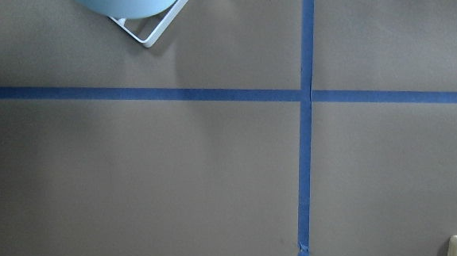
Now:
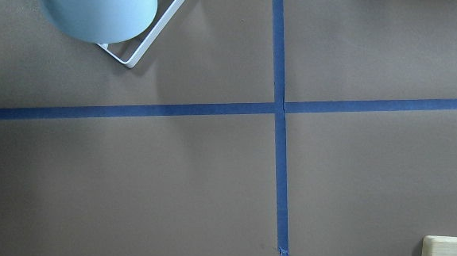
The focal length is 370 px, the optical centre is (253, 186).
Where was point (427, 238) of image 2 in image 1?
[454, 238]
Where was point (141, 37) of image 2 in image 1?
[160, 15]
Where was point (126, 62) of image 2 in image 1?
[144, 41]
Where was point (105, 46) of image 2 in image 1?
[121, 22]
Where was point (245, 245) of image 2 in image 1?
[264, 240]
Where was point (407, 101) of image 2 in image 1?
[440, 93]
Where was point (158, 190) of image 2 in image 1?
[174, 180]
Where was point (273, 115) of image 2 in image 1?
[298, 103]
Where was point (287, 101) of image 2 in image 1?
[314, 88]
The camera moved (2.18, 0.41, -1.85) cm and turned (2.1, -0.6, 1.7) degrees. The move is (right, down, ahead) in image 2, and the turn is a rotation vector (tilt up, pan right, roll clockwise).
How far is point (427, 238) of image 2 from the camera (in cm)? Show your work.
In image 1: (454, 238)
Lens distortion: small
With the camera's turn undone = (454, 238) rotated by (-2.1, 0.6, -1.7) degrees = (462, 246)
Parallax in x = 462 - 427 = 35 px
Pixels from centre = 462 - 253 = 209 px
Depth = (focal length * move right - pixels from centre * move ahead) / parallax = (370 * 2.18 - 209 * (-1.85)) / 35 = (806.6 - (-386.65)) / 35 = 1193.25 / 35 = 34.1 cm
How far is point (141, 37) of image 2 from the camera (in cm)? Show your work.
In image 1: (160, 15)
Lens distortion: small
With the camera's turn undone = (160, 15) rotated by (-2.1, 0.6, -1.7) degrees = (161, 34)
Parallax in x = 161 - 141 = 20 px
Pixels from centre = 161 - 253 = -92 px
Depth = (focal length * move right - pixels from centre * move ahead) / parallax = (370 * 2.18 - (-92) * (-1.85)) / 20 = (806.6 - 170.2) / 20 = 636.4 / 20 = 31.8 cm
